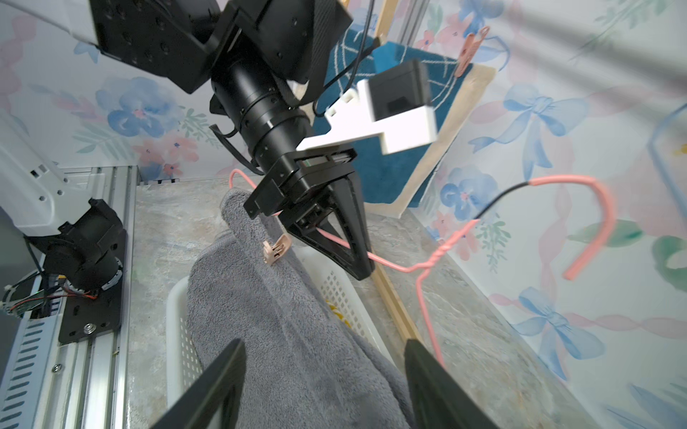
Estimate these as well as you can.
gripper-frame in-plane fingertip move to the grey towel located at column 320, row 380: left by 10 mm, down by 181 mm
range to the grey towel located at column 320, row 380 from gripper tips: 206 mm
